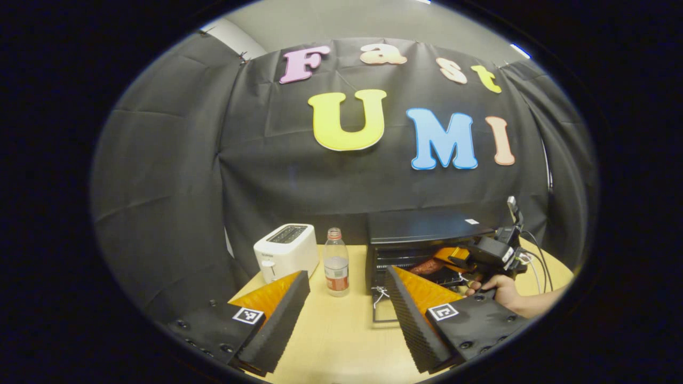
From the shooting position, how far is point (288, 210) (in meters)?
0.75

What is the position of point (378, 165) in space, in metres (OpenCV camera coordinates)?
(0.150, -0.146, 0.690)

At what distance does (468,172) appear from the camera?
65.2 centimetres

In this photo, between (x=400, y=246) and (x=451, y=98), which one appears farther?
(x=451, y=98)

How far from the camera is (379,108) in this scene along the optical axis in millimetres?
645

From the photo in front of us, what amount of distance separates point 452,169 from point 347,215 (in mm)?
544

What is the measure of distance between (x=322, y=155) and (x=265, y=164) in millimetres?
271

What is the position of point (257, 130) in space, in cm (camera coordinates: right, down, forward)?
(-40.5, -36.0, 69.2)

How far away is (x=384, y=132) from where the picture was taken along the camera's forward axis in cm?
66.3

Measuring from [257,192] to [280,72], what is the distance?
30.24 inches

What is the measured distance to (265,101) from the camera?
677mm

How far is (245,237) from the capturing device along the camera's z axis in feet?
2.41

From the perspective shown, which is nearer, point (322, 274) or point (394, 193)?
point (322, 274)

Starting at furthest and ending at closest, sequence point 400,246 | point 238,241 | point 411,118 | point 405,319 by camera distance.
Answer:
point 238,241, point 411,118, point 400,246, point 405,319

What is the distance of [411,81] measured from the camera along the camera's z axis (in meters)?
0.60

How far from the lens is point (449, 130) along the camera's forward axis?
0.63 m

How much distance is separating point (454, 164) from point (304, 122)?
2.371ft
